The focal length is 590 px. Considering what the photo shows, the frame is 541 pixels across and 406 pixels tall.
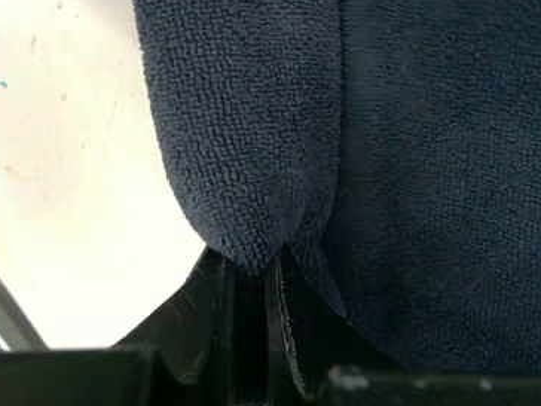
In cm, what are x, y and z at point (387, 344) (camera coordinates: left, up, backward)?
(-3.0, -3.6, -15.3)

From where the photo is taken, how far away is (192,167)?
125 millimetres

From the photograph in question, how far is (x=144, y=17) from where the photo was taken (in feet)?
0.409

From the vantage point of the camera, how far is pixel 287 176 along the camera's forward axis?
130mm

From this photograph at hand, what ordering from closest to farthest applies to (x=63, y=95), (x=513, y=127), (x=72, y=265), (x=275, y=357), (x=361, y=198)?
(x=275, y=357), (x=513, y=127), (x=361, y=198), (x=63, y=95), (x=72, y=265)

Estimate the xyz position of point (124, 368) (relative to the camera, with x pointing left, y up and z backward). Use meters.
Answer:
(0.009, -0.010, -0.035)

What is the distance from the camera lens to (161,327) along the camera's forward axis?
3.47 inches

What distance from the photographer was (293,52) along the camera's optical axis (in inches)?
5.12

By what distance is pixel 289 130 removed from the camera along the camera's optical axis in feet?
0.427

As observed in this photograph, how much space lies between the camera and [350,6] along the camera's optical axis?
137mm

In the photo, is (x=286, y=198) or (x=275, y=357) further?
(x=286, y=198)

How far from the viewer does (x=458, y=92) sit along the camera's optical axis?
12.8 cm

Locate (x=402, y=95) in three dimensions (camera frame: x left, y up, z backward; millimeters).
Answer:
(-30, 25, -136)

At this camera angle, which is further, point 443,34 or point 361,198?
point 361,198

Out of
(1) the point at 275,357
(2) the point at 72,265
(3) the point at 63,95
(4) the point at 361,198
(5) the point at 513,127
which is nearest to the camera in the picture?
(1) the point at 275,357

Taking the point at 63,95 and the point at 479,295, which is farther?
the point at 63,95

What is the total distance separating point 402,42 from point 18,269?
0.201 meters

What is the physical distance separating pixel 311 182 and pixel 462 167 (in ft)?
0.113

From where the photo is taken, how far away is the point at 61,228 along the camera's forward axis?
23.2 cm

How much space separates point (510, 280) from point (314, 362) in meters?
0.074

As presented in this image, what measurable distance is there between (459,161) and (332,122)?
0.101 feet

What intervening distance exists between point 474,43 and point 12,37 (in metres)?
0.172

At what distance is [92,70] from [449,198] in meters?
0.128
